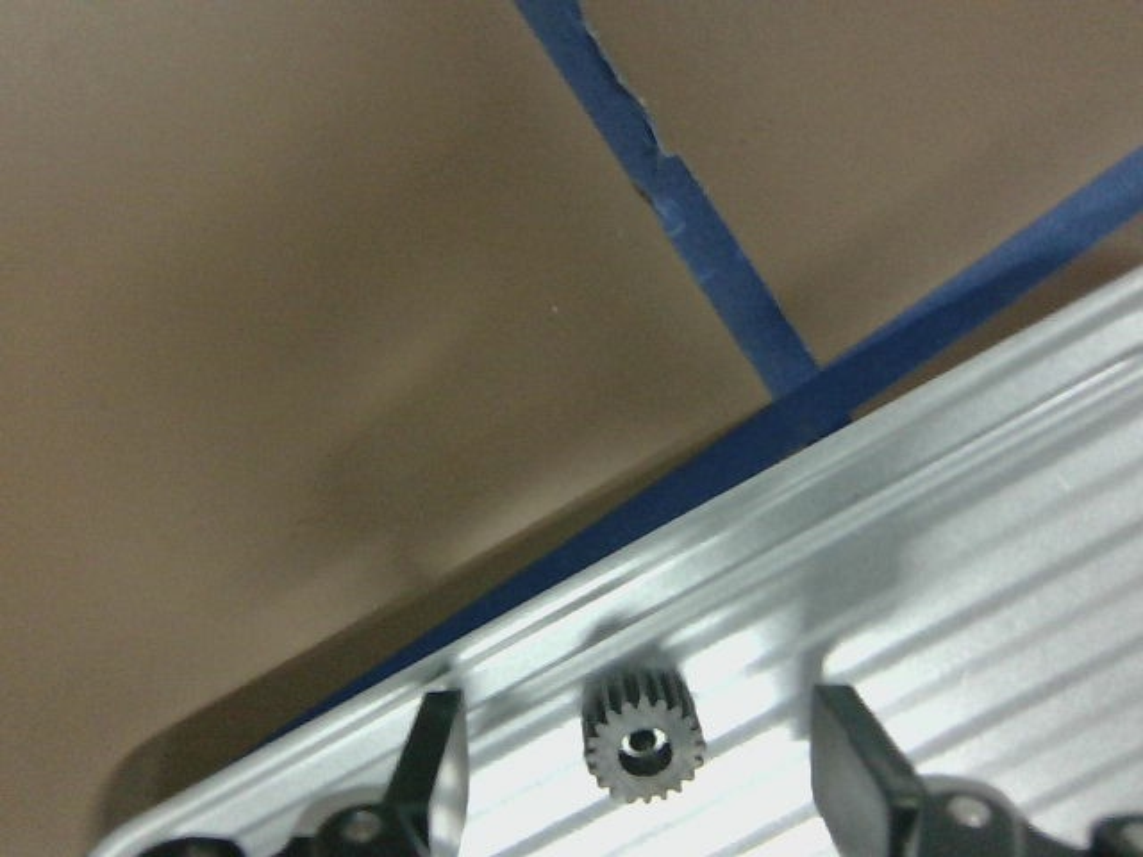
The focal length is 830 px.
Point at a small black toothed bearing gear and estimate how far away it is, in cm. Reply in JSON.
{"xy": [645, 745], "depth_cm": 14.9}
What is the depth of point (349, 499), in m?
0.157
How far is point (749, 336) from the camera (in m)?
0.152
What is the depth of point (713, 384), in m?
0.153
